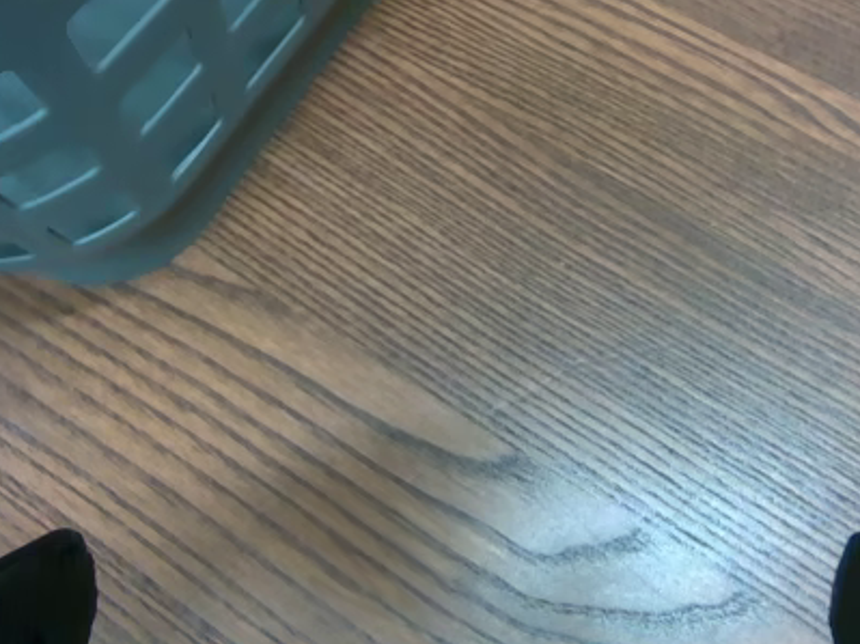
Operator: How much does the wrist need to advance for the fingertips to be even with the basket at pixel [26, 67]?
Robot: 1.8 in
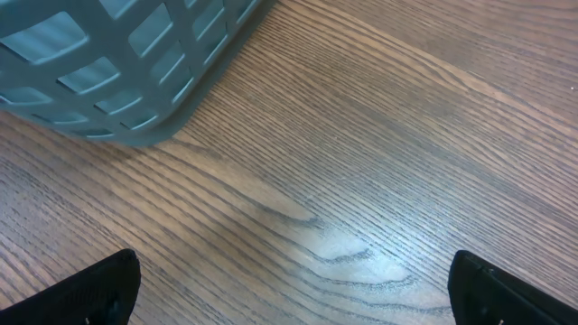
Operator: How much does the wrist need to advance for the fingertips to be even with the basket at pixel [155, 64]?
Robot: 2.6 in
